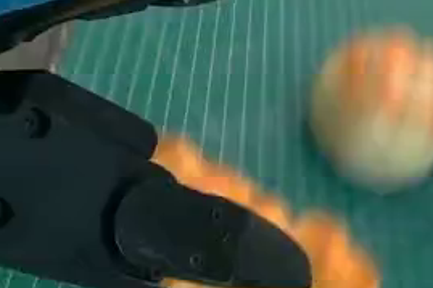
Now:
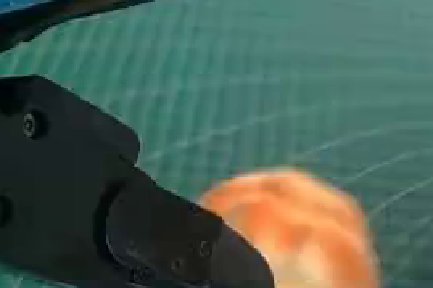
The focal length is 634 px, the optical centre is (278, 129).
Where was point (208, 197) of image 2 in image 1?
[344, 36]
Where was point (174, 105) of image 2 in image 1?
out of view
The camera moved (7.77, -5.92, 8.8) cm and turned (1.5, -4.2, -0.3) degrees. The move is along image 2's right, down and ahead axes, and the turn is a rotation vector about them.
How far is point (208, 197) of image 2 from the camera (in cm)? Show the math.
Same point in image 1: (344, 36)
Lens distortion: small
Without the rotation = (344, 36) rotated by (-1.5, 4.2, 0.3) degrees = (392, 52)
Parallax in x = 392 - 208 = 184 px
Pixels from centre = 392 - 278 = 114 px
Depth = (focal length · move right - pixels from centre · move ahead) / parallax = (634 · 7.77 - 114 · 8.8) / 184 = (4926.18 - 1003.2) / 184 = 3922.98 / 184 = 21.3 cm
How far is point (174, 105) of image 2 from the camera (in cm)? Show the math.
Same point in image 1: out of view, so can't triangulate
Estimated depth ≈ 29.9 cm
